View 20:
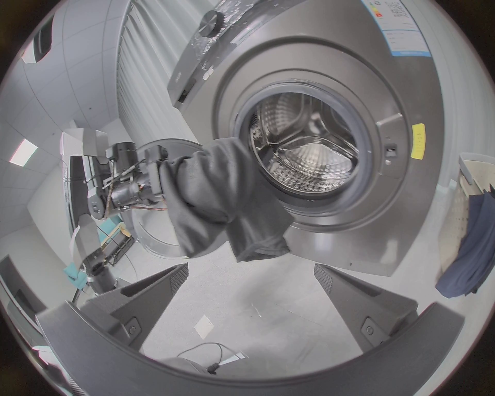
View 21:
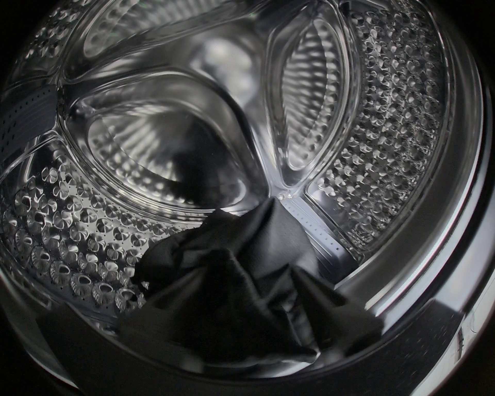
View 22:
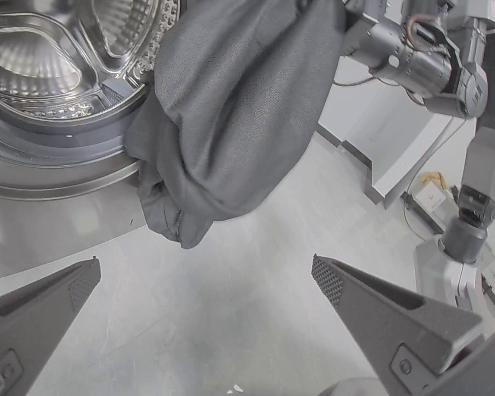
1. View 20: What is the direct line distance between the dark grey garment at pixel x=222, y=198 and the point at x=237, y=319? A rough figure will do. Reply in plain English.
Measured in 3D, the distance from the dark grey garment at pixel x=222, y=198 to the point at x=237, y=319 is 578 mm.
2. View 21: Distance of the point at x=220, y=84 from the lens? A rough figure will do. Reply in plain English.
In camera coordinates, the point at x=220, y=84 has a depth of 126 mm.
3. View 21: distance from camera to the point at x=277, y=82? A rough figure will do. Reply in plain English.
The depth of the point at x=277, y=82 is 133 mm.
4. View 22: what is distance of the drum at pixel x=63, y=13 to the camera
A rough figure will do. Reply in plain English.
The drum at pixel x=63, y=13 has a depth from the camera of 238 mm.
